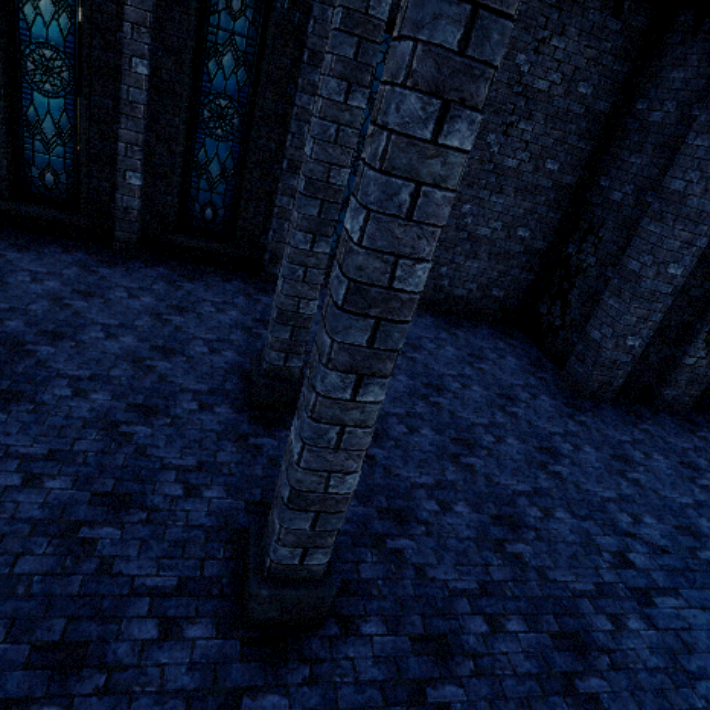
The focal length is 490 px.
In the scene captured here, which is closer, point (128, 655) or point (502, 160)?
point (128, 655)

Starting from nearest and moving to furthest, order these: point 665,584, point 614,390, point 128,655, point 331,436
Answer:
point 331,436
point 128,655
point 665,584
point 614,390

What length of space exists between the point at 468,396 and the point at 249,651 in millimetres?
5757

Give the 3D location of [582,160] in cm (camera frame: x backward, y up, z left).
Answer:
(-1073, 434, -509)

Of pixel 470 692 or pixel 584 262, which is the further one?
pixel 584 262

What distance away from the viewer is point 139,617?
4007 millimetres

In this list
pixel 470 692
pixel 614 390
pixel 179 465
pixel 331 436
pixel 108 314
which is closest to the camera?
pixel 331 436

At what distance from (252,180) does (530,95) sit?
5.99 meters

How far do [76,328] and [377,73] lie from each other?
729 cm

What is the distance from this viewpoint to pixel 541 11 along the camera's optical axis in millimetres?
9109

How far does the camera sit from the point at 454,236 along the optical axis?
11.1m

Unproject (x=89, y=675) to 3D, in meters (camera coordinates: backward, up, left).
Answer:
(-3.58, -2.30, 1.91)

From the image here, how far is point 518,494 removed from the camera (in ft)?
21.9

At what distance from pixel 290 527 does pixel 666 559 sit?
17.6 feet

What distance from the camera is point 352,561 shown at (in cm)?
502

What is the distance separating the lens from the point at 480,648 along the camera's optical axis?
4.55 m

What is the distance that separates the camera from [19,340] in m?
6.72

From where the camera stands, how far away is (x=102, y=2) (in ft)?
26.8

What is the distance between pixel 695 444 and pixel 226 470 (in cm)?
899

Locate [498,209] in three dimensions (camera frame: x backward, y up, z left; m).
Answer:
(-10.99, 3.32, -3.29)

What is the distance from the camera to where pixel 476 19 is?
2.24m

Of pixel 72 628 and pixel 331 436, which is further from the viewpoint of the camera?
pixel 72 628

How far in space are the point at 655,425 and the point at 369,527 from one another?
23.8ft
